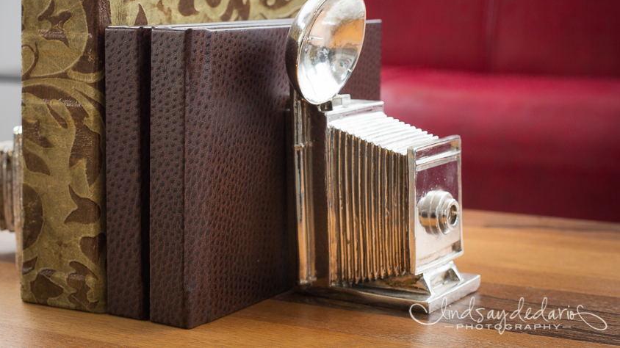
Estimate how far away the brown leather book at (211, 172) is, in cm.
100.1
